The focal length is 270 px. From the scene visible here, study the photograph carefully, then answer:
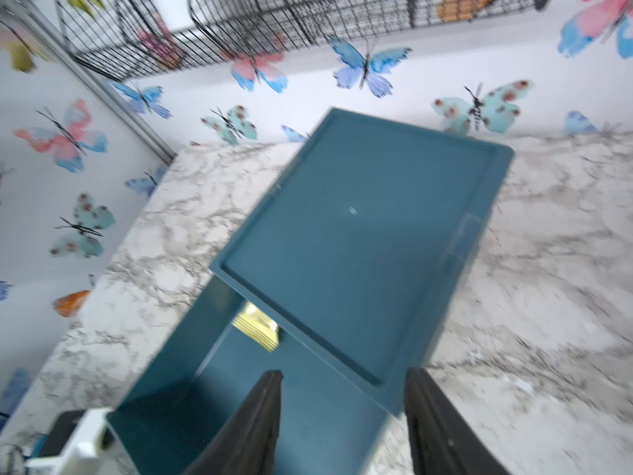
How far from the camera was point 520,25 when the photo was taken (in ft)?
1.126

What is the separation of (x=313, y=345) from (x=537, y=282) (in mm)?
345

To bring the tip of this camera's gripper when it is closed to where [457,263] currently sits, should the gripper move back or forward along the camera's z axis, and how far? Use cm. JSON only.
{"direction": "forward", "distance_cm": 7.6}

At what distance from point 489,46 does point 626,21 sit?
15.2cm

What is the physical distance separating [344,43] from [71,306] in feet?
2.591

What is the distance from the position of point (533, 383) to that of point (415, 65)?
0.458m

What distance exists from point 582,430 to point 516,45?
46.4 centimetres

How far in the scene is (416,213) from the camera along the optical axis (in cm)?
19.8

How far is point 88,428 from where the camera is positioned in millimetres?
225

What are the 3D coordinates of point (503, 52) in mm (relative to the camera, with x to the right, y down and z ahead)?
(279, -257, 372)

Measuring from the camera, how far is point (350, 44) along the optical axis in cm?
43.6

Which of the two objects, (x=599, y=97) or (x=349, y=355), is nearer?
(x=349, y=355)

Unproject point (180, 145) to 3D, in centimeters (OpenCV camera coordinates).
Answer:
(-38.3, -24.6, 79.1)

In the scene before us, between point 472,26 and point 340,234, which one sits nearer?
point 340,234

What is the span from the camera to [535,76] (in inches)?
15.08

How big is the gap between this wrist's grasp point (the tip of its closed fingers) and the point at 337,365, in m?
0.074

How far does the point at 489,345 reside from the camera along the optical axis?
32.6cm

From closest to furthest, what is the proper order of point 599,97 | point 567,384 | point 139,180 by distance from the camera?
1. point 567,384
2. point 599,97
3. point 139,180

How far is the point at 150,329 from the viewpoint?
51.6 cm

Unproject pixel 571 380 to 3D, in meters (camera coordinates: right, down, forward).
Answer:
(0.294, 0.153, 0.283)

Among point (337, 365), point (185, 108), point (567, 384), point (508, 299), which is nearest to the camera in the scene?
point (337, 365)

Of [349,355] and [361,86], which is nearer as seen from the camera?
[349,355]

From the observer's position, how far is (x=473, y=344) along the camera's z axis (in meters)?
0.332

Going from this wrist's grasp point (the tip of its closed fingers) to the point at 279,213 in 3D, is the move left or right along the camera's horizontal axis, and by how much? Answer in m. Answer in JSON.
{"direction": "left", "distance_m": 0.040}

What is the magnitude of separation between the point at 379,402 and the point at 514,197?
0.409 metres

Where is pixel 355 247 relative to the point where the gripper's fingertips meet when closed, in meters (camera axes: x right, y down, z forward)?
(0.023, -0.043, 0.107)

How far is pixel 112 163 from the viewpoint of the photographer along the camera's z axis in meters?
0.709
